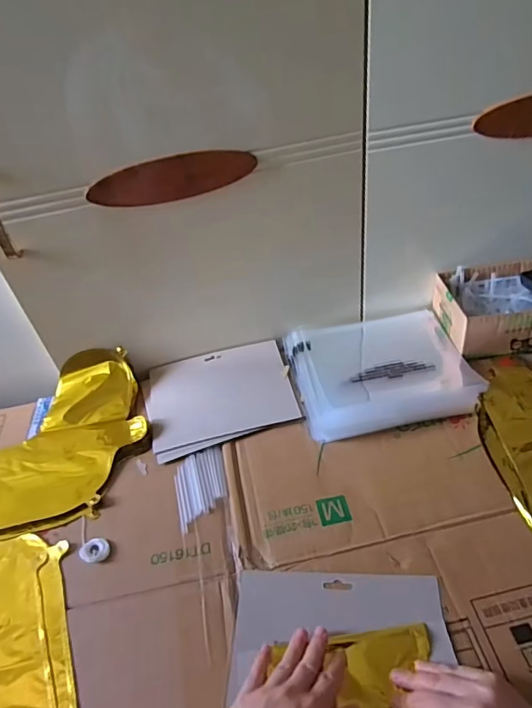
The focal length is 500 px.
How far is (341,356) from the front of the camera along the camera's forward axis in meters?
0.708

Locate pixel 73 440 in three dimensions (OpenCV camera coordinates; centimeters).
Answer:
(-25.8, 11.8, 66.4)

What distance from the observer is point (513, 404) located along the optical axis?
24.79 inches

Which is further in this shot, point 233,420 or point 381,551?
point 233,420

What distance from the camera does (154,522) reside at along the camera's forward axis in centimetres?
56.3

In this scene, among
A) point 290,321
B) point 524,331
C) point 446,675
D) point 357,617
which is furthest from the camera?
point 290,321

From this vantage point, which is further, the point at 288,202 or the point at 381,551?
the point at 288,202

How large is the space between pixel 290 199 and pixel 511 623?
0.552 metres

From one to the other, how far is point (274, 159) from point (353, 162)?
0.342 ft

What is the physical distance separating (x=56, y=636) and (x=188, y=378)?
357 millimetres

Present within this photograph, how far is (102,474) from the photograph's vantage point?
2.019ft

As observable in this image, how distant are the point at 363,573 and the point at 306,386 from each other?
260mm

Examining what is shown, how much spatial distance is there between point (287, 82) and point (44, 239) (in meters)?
0.398

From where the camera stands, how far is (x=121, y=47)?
65.8cm

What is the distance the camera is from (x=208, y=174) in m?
0.604

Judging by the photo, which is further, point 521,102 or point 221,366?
point 221,366

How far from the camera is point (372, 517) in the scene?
0.534 metres

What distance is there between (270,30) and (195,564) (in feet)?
2.236

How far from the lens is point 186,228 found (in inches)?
26.61

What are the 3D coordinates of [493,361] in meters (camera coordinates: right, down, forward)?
(0.320, 0.011, 0.690)

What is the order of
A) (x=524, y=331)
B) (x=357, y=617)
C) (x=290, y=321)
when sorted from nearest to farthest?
(x=357, y=617), (x=524, y=331), (x=290, y=321)

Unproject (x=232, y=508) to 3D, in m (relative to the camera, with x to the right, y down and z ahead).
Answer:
(-0.039, 0.179, 0.564)

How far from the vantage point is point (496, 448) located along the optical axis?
0.577m
